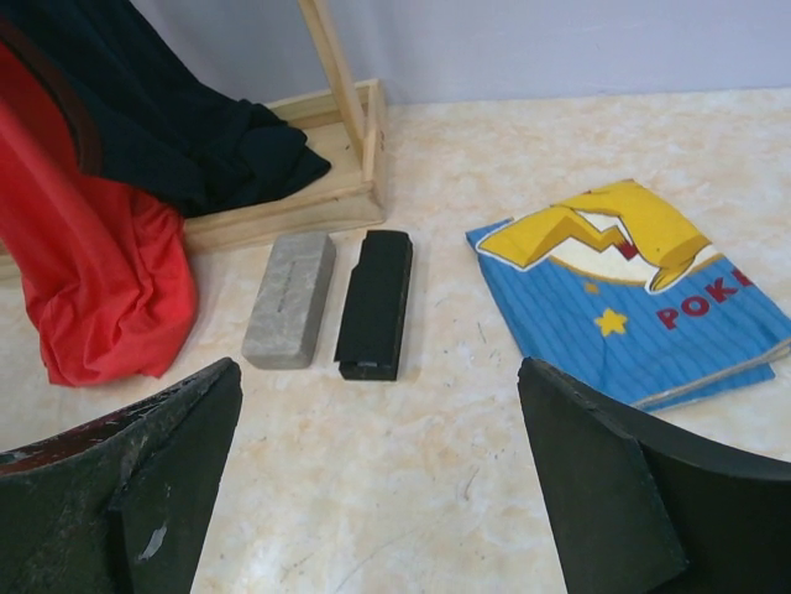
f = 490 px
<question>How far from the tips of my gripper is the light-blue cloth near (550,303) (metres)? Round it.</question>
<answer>0.33</answer>
